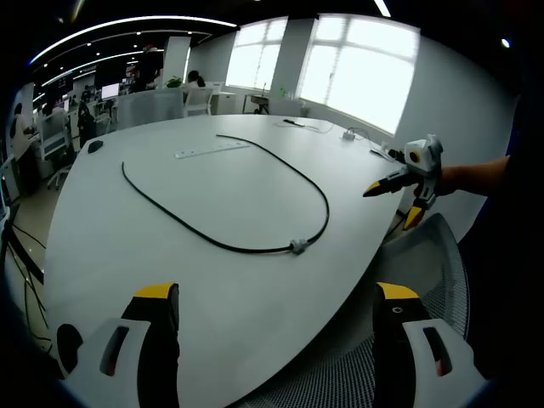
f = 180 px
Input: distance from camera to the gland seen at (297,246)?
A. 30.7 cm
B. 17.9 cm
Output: A
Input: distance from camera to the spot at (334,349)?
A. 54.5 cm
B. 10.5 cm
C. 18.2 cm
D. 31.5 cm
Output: C
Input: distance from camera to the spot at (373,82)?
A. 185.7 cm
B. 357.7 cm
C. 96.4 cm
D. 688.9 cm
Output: A
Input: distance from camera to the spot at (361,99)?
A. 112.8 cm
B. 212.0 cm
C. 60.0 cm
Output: B
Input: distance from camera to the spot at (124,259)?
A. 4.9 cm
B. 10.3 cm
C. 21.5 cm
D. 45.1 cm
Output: C
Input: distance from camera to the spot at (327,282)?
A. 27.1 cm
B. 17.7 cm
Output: A
